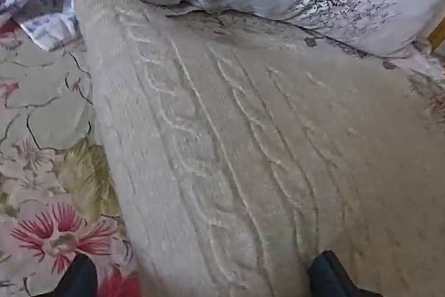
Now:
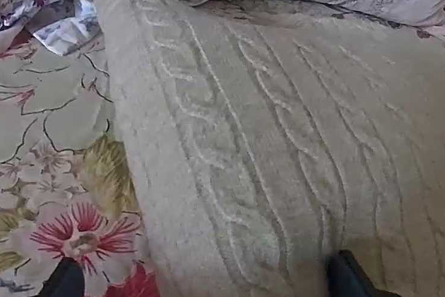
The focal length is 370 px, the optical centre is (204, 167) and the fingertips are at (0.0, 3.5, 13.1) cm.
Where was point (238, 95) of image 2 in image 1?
[217, 110]
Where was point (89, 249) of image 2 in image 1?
[68, 249]
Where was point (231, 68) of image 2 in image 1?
[211, 85]
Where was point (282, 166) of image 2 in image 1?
[256, 175]
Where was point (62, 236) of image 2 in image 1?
[42, 234]
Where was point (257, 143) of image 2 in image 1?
[235, 154]
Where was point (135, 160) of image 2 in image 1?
[119, 166]
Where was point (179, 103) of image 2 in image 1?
[164, 116]
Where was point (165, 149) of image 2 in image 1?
[150, 157]
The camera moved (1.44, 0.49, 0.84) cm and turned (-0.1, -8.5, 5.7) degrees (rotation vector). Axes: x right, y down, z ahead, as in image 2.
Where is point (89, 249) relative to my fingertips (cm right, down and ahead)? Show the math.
Same point in image 1: (68, 249)
Lens distortion: large, but it mostly cancels out here
Without the rotation = (68, 249) rotated by (0.1, 8.5, -5.7) degrees = (136, 255)
Shift in x = 136 - 89 = 47 px
Pixels from centre = 136 - 204 = -68 px
Depth = (focal length * move right - pixels from centre * move ahead) / shift = (370 * 1.44 - (-68) * 0.84) / 47 = (532.8 - (-57.12)) / 47 = 589.92 / 47 = 12.6 cm
Right of the camera ≈ -4.1 cm
Down from the camera ≈ 2.9 cm
Offset = (right, down, depth) - fingertips = (-4.1, 2.9, 12.6) - (0.0, 3.5, 13.1) = (-4.1, -0.6, -0.5) cm
Would closing now pinch that exact spot? maybe
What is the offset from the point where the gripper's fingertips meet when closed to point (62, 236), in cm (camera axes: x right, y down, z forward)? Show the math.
Same point in image 1: (42, 234)
Lens distortion: large, but it mostly cancels out here
Without the rotation = (42, 234) rotated by (0.1, 8.5, -5.7) degrees = (111, 242)
Shift in x = 111 - 62 = 49 px
Pixels from centre = 111 - 204 = -93 px
Depth = (focal length * move right - pixels from centre * move ahead) / shift = (370 * 1.44 - (-93) * 0.84) / 49 = (532.8 - (-78.12)) / 49 = 610.92 / 49 = 12.5 cm
Right of the camera ≈ -5.1 cm
Down from the camera ≈ 2.5 cm
Offset = (right, down, depth) - fingertips = (-5.1, 2.5, 12.5) - (0.0, 3.5, 13.1) = (-5.1, -1.0, -0.6) cm
Would closing now pinch that exact spot? no
